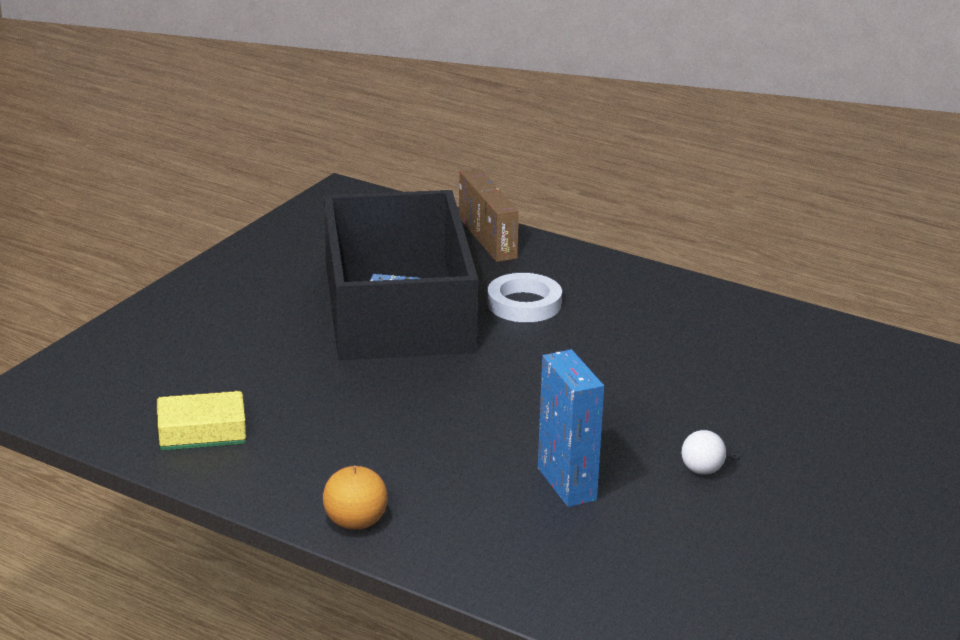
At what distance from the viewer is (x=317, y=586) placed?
3.417m

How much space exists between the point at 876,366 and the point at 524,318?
0.516m

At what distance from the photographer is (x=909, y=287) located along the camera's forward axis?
4.593 m

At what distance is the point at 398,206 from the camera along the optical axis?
2.611 metres

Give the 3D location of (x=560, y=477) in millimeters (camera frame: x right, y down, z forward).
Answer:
(101, 197, 2101)

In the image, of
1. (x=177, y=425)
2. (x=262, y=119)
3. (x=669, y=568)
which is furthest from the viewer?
(x=262, y=119)

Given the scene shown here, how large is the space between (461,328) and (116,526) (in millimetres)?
1463

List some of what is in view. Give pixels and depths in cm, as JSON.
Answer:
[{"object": "box", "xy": [488, 214], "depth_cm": 266.9}]

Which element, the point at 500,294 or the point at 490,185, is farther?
the point at 490,185

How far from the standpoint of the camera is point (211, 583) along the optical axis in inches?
134.62

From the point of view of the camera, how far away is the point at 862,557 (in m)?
2.018

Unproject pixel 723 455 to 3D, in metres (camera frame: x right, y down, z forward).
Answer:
(0.311, 0.173, 2.142)

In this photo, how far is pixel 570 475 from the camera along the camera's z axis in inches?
81.63

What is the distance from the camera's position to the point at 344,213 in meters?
2.604

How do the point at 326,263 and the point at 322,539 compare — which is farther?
the point at 326,263

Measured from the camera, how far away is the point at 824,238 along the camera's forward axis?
15.900ft

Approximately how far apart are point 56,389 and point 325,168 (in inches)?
116.07

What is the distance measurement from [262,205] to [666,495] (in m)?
3.031
